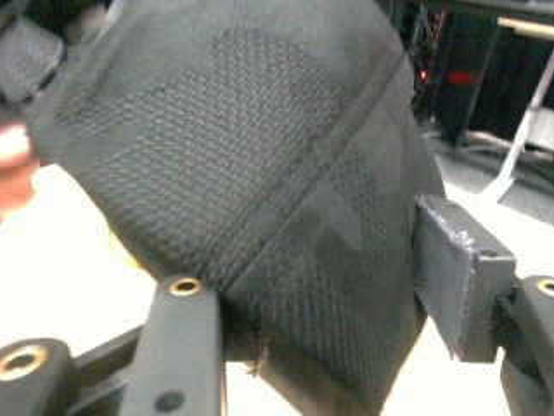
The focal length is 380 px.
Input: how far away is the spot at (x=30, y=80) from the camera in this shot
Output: 15.6 cm
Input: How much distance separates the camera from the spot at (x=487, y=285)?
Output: 7.0 cm
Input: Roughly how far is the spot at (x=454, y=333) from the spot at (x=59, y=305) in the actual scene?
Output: 38.5 cm
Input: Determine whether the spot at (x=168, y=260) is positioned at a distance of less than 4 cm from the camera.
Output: no
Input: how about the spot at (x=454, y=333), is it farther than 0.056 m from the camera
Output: yes
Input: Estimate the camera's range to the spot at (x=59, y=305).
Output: 37.1 cm
